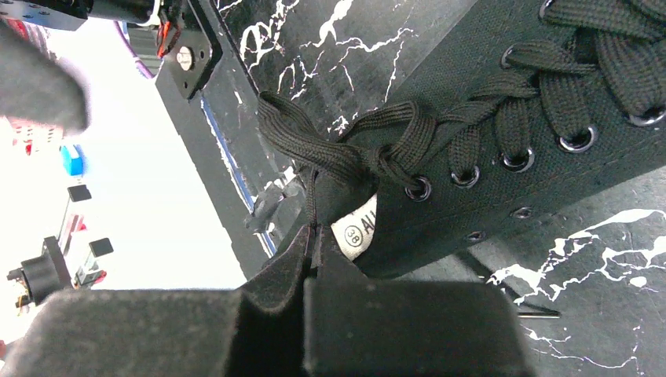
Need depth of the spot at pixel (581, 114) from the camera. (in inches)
3.7 inches
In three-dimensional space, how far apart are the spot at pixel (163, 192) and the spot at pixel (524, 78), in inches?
15.6 inches
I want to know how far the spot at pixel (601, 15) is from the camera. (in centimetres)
9.0 centimetres
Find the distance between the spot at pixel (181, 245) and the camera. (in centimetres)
40.1 centimetres
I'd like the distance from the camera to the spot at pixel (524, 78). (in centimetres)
10.2 centimetres
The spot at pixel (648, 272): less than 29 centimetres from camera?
Yes
